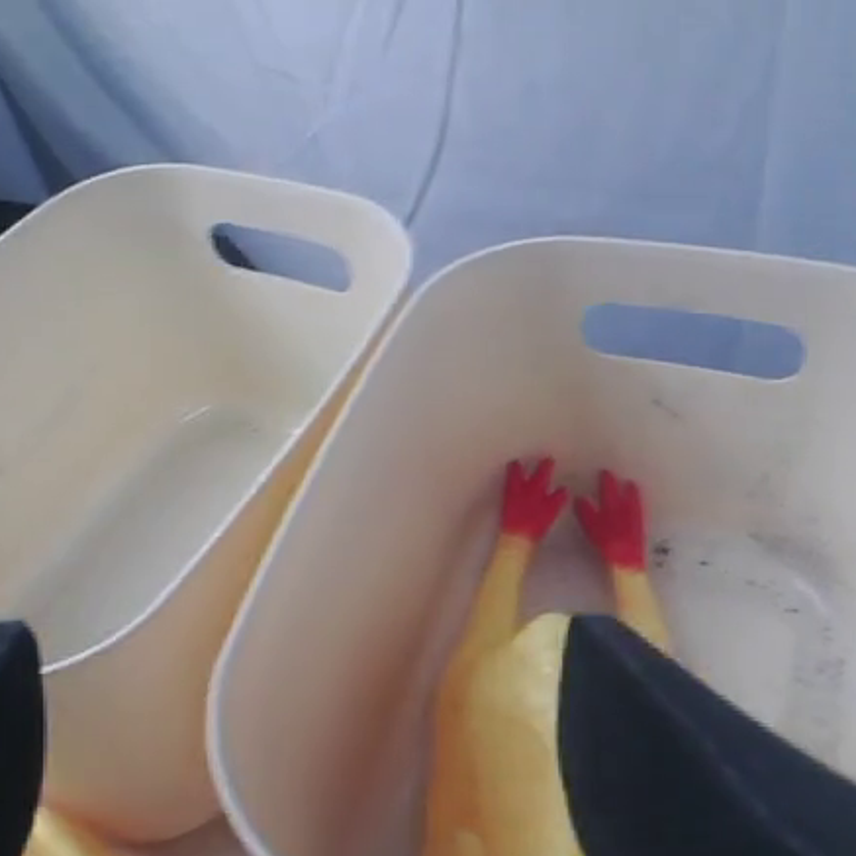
the red feet at pixel (610,520) depth value: 39 centimeters
